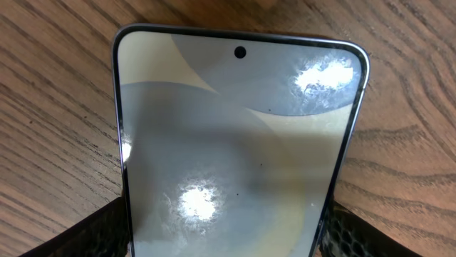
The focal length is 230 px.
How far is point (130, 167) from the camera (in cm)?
8.1
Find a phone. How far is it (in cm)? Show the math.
Pixel: (238, 101)
Edge pixels: (119, 140), (348, 140)
Apparent size = 348 - 119 = 229 px
Real size ≈ 7.7 cm
Depth = focal length · real size / apparent size = 230 · 7.7 / 229 = 7.7 cm
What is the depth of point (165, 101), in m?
0.07
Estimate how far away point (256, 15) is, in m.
0.07
